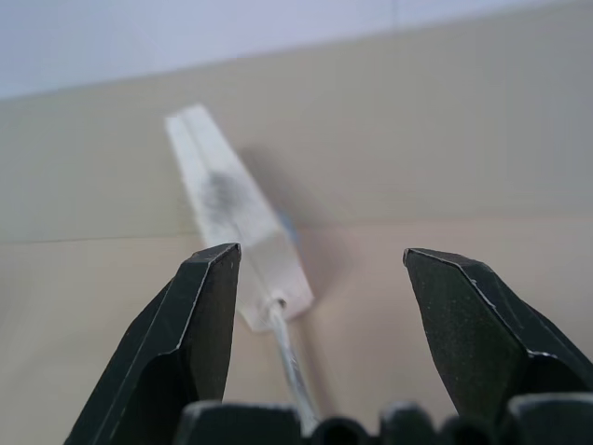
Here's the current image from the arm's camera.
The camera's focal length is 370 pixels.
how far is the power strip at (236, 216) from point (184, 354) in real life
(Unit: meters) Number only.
0.117
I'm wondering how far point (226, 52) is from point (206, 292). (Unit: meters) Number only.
0.424
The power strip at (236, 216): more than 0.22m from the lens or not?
no
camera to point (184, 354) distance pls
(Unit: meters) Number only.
0.060
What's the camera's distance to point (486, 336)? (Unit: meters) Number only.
0.067
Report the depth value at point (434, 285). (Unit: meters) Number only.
0.088
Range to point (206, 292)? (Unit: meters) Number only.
0.071
